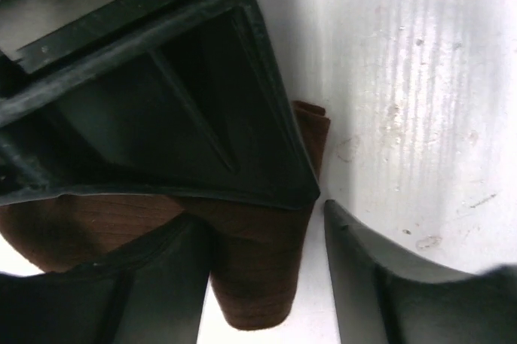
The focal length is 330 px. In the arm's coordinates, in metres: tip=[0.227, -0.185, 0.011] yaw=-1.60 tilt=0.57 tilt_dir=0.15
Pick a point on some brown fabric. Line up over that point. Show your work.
Brown fabric: pixel (62, 230)
Going straight down, the gripper lands at: (269, 204)
Gap right in the picture ≈ -0.084 m
Gap up in the picture ≈ -0.004 m
Picture right, in the arm's axes = (cos(yaw), sin(yaw)) = (cos(-1.60), sin(-1.60)) = (-0.029, -1.000)
Picture up, in the arm's axes = (-sin(yaw), cos(yaw)) = (1.000, -0.029)
Move = gap right × picture right + gap up × picture up = -0.084 × (-0.029, -1.000) + (-0.004) × (1.000, -0.029) = (-0.002, 0.084) m
Target = tip + move = (0.227, -0.185) + (-0.002, 0.084) = (0.225, -0.101) m
Distance to move = √((-0.002)² + 0.084²) = 0.084 m
Already lined up (within 0.02 m)? 0.084 ≥ 0.02, so no
